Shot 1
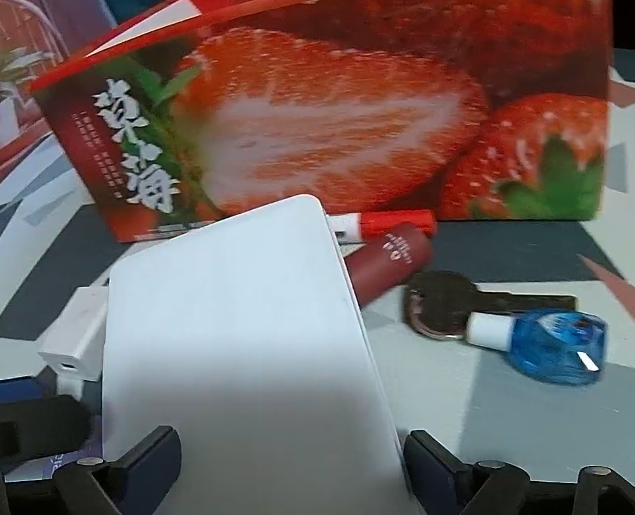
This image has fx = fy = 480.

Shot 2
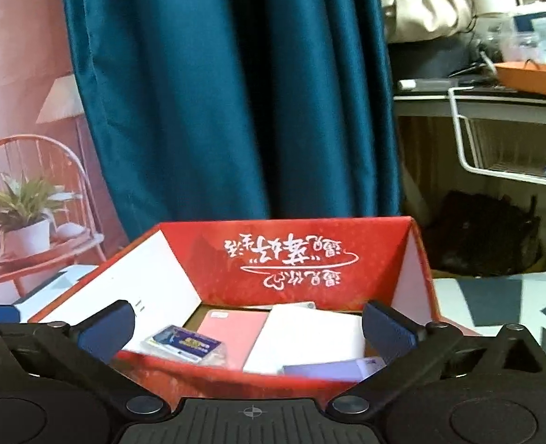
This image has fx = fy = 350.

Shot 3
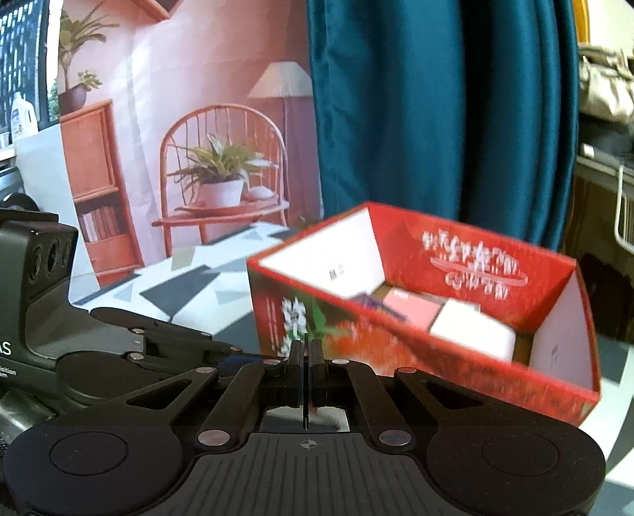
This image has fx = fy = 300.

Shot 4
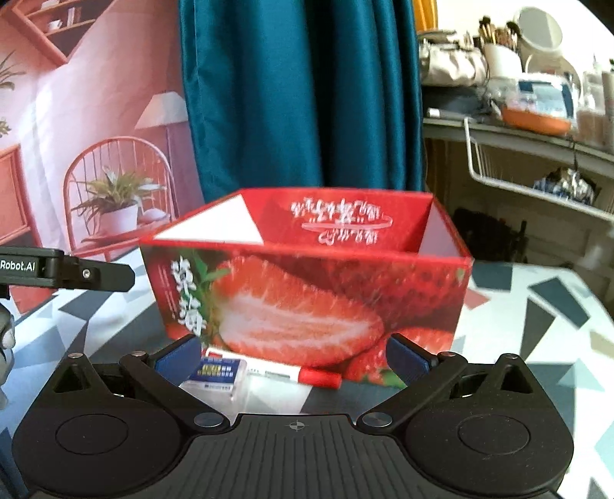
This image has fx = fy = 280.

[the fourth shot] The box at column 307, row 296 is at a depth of 219 mm.
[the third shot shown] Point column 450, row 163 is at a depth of 406 mm.
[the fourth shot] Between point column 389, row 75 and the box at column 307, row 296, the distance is 427 mm.
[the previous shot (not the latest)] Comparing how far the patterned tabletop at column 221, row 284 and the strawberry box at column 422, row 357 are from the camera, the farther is the patterned tabletop.
